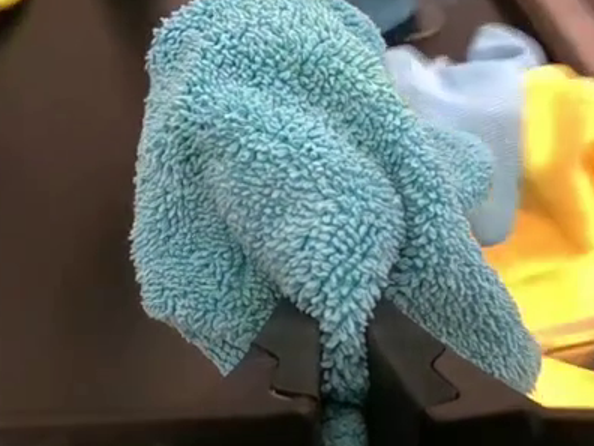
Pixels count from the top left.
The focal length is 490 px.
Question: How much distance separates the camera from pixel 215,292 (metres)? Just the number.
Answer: 0.11

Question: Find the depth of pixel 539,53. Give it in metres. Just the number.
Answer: 0.42

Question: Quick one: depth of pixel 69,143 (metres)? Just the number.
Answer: 0.37

